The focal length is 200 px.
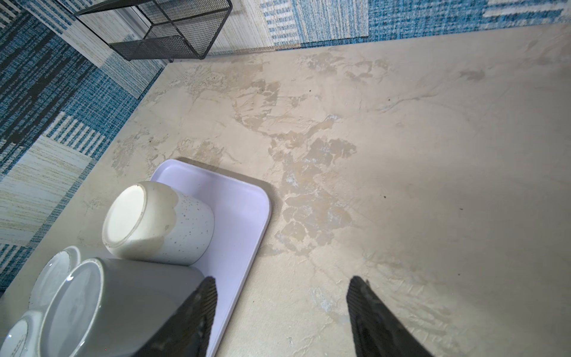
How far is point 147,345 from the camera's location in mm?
59

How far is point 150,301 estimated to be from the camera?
178 mm

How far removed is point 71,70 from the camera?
0.513 metres

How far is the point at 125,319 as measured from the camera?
15.7cm

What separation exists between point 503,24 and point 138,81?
83.0 centimetres

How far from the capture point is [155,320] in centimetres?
18.0

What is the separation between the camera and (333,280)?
0.658 feet

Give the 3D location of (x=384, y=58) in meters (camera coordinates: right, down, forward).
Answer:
(0.148, -0.159, 0.291)

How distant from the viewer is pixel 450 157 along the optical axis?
8.03 inches

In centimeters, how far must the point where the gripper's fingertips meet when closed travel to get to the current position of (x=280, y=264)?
14.1

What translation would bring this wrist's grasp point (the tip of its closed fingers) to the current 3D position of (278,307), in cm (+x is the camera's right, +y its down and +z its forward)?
(-0.3, 7.8, 11.6)

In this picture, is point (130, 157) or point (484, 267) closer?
point (484, 267)

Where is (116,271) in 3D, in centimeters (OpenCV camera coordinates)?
(-14.2, 7.7, 17.2)

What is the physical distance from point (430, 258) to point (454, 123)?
0.451ft

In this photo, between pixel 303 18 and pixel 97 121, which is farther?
pixel 97 121

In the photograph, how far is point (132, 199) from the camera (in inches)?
8.87

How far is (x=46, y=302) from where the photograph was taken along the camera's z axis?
0.772 feet

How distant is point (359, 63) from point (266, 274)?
0.307 m

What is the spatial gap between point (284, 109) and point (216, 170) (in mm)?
147

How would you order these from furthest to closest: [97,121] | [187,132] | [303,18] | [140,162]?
[97,121], [140,162], [187,132], [303,18]

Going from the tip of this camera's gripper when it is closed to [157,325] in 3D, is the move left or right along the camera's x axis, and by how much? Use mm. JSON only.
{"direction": "left", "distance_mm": 111}

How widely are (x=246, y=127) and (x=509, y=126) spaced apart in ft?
1.061

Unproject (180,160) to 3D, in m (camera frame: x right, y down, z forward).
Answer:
(-0.196, -0.028, 0.388)

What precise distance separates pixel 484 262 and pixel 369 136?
0.152 m

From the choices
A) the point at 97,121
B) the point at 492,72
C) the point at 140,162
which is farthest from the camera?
the point at 97,121

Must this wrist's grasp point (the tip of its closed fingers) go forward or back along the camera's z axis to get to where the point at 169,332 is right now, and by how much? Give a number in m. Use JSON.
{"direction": "back", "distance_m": 0.031}

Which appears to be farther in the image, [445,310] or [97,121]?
[97,121]
